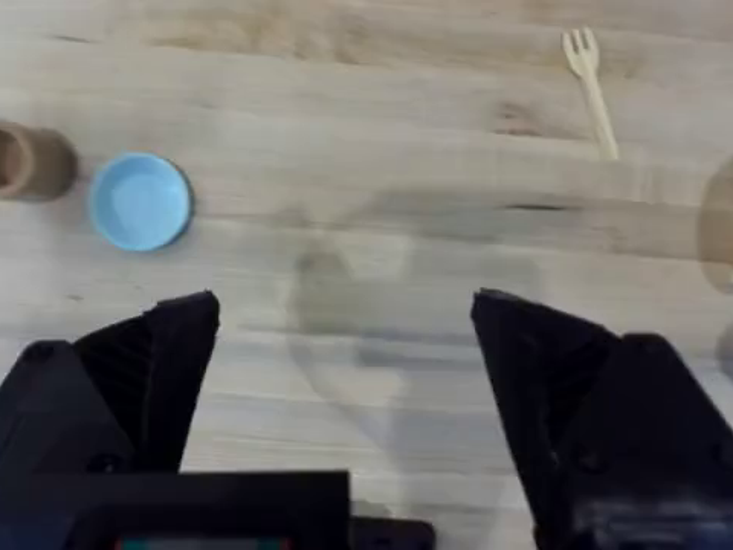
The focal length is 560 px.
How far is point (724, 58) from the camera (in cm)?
46.3
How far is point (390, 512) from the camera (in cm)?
48.2
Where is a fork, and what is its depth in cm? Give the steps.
Location: (590, 83)
Endpoints: (574, 29), (618, 160)
Apparent span = √((618 − 574)² + (160 − 29)²) = 138 px
Actual span ≈ 11.3 cm
Distance = focal length × actual span ÷ apparent span = 560 × 11.3 ÷ 138 = 45.9 cm
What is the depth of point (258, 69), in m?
0.455
